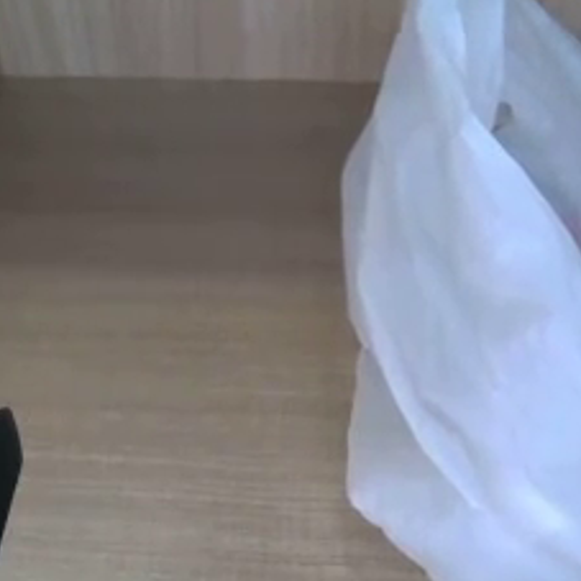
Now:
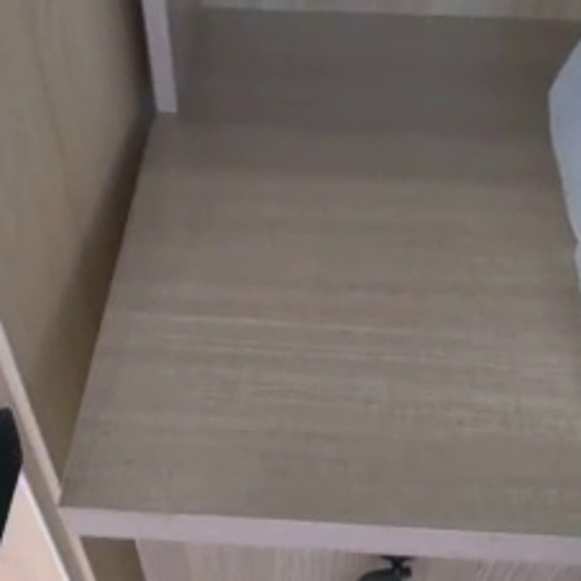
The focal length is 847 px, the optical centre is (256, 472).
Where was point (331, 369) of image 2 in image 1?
[64, 509]
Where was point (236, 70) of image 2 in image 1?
[30, 149]
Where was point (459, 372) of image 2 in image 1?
[205, 509]
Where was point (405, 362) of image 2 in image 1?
[148, 497]
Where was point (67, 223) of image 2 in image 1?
out of view
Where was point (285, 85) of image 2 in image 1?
[79, 165]
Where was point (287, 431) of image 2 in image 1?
out of view
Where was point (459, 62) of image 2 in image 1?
[273, 134]
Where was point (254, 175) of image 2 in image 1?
[25, 273]
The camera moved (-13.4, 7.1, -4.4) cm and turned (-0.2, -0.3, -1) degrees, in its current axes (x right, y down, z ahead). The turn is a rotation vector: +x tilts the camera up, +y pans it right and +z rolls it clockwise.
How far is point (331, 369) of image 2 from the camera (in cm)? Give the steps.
Match in image 1: (64, 509)
Lens distortion: small
Corrected for the turn = (64, 509) rotated by (0.2, 0.3, 1) degrees = (68, 503)
Shift in x = 68 − 331 = -263 px
Pixels from centre = 68 − 256 = -188 px
Depth = (focal length × move right − pixels from centre × move ahead) ÷ shift = (847 × (-13.4) − (-188) × (-4.4)) ÷ (-263) = (-11349.8 − 827.2) ÷ (-263) = -12177 ÷ (-263) = 46.3 cm
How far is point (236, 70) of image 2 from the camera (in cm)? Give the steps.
Match in image 1: (30, 149)
Lens distortion: small
Corrected for the turn = (30, 149) rotated by (0.2, 0.3, 1) degrees = (40, 142)
Shift in x = 40 − 236 = -196 px
Pixels from centre = 40 − 256 = -216 px
Depth = (focal length × move right − pixels from centre × move ahead) ÷ shift = (847 × (-13.4) − (-216) × (-4.4)) ÷ (-196) = (-11349.8 − 950.4) ÷ (-196) = -12300.2 ÷ (-196) = 62.8 cm
